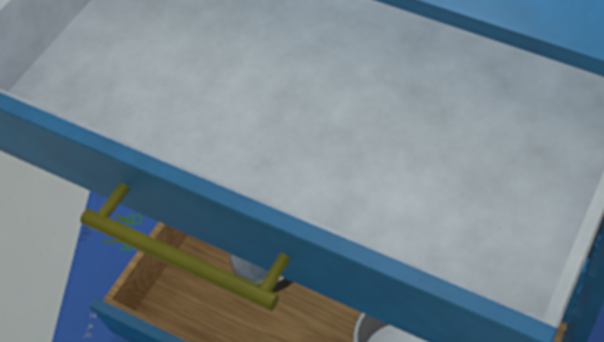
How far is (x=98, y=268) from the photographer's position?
41.57 inches

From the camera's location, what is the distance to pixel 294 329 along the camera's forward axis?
0.96 m

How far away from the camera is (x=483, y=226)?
0.56 meters

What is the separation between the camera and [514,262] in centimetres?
54.7

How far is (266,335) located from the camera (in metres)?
0.96

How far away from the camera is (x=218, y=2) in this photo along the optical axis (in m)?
0.71

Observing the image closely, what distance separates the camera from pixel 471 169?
59.0 centimetres

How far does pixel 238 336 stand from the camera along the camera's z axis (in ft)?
3.15
